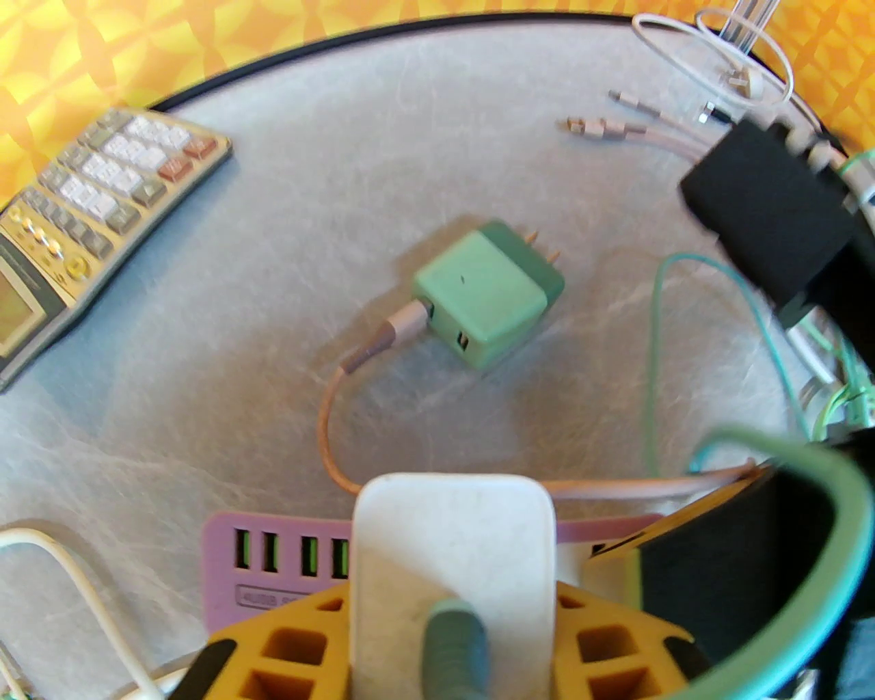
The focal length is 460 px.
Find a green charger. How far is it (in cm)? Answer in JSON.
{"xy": [490, 285], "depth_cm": 16.6}
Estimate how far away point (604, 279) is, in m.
0.201
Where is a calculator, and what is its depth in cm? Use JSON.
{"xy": [71, 227], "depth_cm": 16.2}
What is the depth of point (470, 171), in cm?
21.5
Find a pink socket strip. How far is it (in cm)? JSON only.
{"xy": [260, 562], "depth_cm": 12.0}
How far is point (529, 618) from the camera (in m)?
0.060
